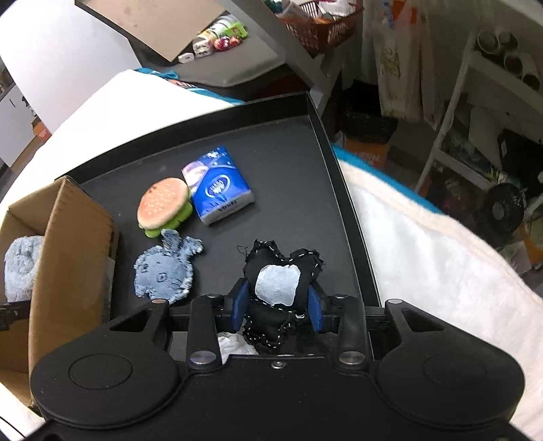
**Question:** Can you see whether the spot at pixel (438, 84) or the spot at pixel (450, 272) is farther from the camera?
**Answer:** The spot at pixel (438, 84).

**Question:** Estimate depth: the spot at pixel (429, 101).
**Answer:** Around 40.8 cm.

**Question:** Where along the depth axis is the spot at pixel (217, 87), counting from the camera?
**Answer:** Around 41.6 cm.

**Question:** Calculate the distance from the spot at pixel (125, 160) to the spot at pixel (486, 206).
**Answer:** Around 66.5 cm.

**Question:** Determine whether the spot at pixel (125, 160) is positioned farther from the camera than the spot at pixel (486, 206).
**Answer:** No.

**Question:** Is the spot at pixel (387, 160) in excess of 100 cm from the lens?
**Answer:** No.

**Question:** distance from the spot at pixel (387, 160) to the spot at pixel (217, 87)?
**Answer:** Around 57.0 cm.

